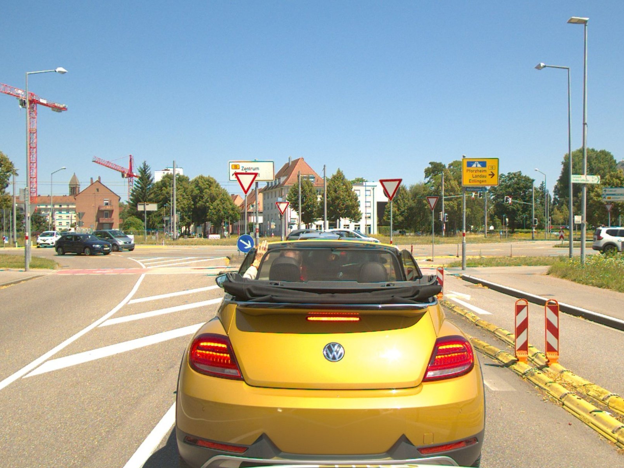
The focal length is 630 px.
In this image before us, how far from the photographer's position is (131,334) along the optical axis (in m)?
9.59

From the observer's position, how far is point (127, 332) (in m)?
9.81

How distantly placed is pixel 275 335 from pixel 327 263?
129 cm

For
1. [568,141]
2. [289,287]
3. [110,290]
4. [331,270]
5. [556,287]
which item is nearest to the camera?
[289,287]

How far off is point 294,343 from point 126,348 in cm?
577

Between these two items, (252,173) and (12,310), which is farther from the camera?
(252,173)

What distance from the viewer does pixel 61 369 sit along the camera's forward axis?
7.34 m

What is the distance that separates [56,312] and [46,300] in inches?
119

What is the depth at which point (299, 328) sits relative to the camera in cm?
338

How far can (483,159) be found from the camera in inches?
1002

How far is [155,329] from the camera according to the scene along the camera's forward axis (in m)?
10.0

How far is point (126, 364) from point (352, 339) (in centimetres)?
479

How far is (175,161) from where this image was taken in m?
70.9

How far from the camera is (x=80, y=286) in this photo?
1941 centimetres

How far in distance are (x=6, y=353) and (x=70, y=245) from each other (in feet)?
123

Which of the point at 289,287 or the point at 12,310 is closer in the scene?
the point at 289,287

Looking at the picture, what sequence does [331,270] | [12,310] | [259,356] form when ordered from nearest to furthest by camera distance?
[259,356] → [331,270] → [12,310]

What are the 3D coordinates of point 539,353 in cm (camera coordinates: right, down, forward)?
(284, 142, 779)

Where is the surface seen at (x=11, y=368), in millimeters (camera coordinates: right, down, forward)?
(-3492, 1489, 7480)

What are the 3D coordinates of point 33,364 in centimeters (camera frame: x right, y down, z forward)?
(-331, 148, 763)

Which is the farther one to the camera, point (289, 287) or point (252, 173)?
point (252, 173)

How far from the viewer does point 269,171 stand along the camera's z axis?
2560cm

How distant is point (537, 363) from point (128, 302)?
9790 millimetres
